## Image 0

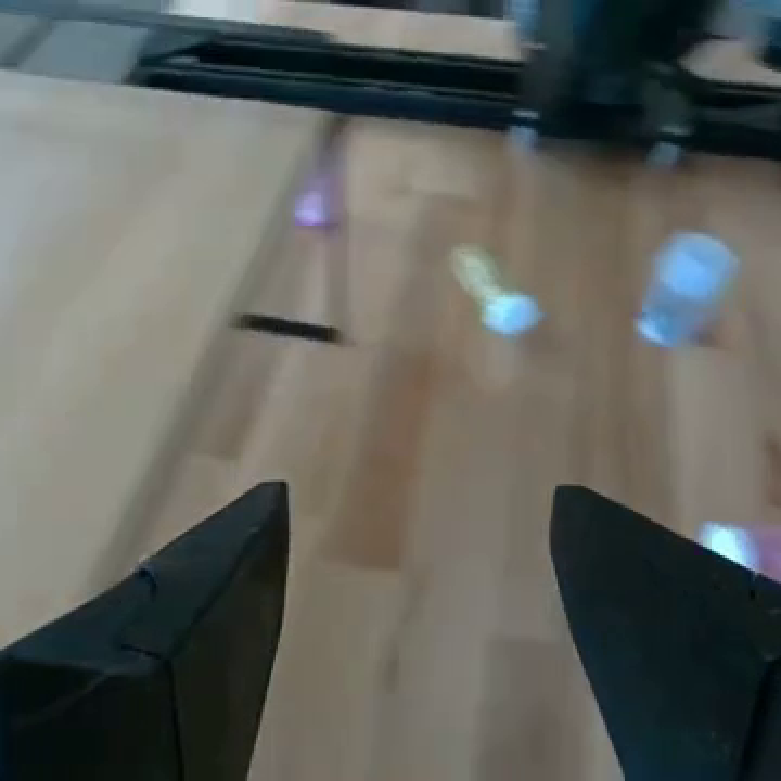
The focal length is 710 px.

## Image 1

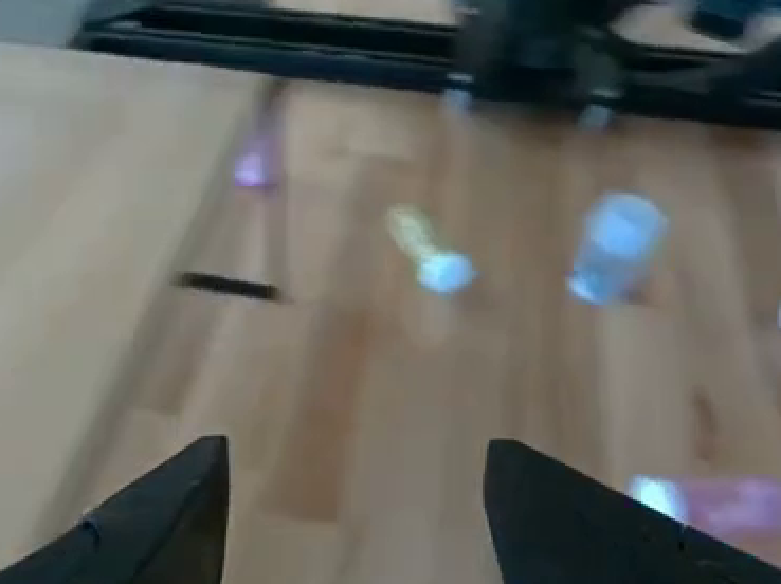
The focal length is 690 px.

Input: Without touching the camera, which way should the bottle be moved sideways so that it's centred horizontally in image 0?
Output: Left.
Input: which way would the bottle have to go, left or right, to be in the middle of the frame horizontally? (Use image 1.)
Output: Left.
